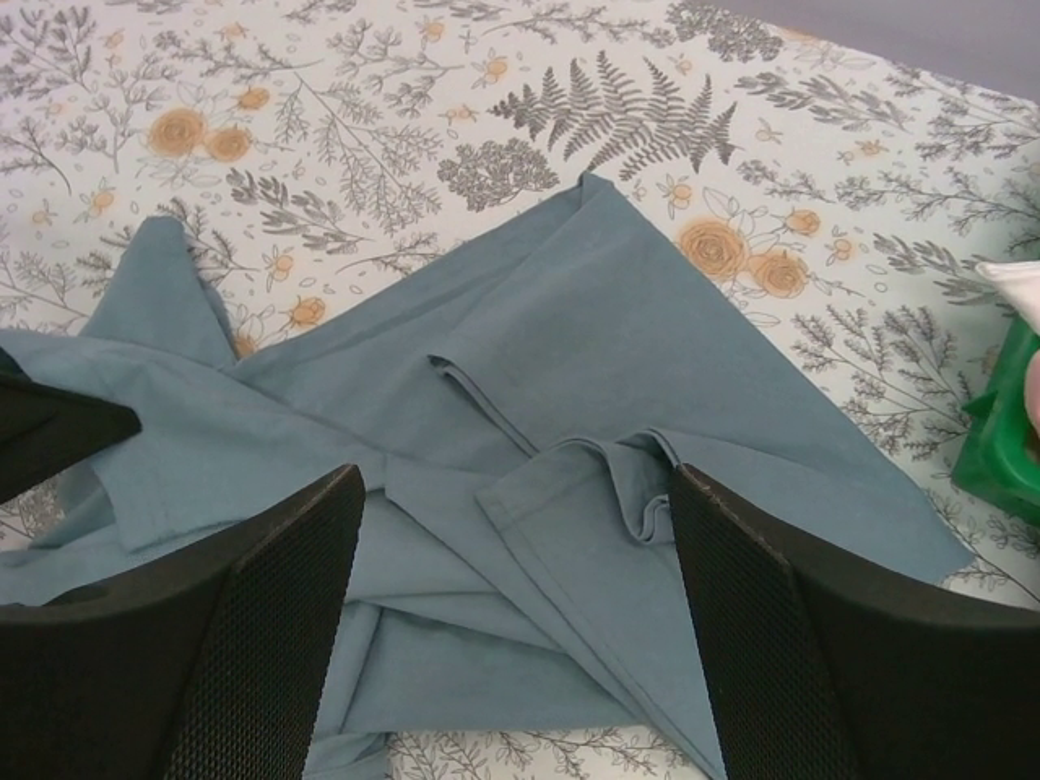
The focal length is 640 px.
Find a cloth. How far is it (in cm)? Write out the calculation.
Pixel: (517, 394)
Opposite edges: (483, 236), (485, 729)
Size in the image = √((485 - 483)² + (729 - 236)²) = 493 px
True size ≈ 26.1 cm
Distance = focal length · true size / size in the image = 640 · 26.1 / 493 = 33.9 cm
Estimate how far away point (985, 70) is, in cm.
39.9
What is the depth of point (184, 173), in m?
0.414
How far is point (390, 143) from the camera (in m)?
0.411
